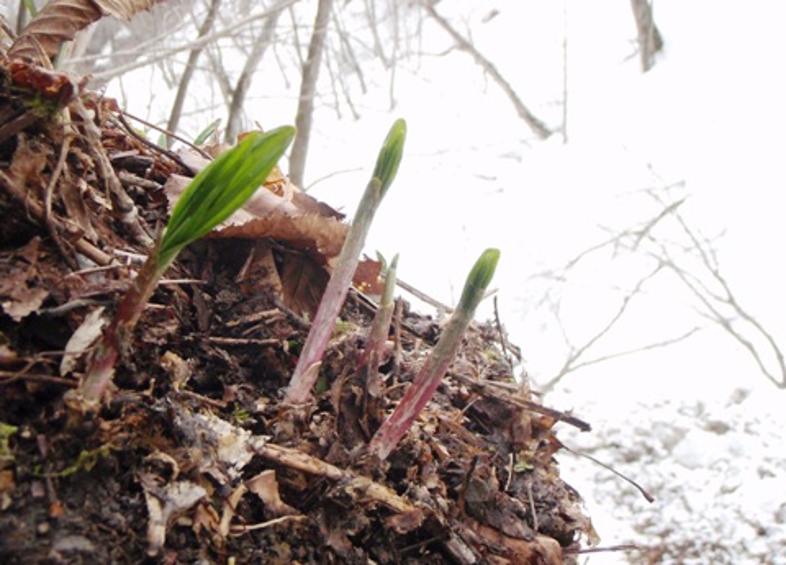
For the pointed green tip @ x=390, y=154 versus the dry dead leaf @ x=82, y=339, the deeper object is the pointed green tip.
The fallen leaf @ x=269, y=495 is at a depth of 30 cm.
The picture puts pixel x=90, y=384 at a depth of 28 cm.
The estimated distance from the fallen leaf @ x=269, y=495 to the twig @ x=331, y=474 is 2 cm.
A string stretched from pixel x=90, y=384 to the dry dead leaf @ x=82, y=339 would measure 2 cm.
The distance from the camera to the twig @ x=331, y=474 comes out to 31 cm.
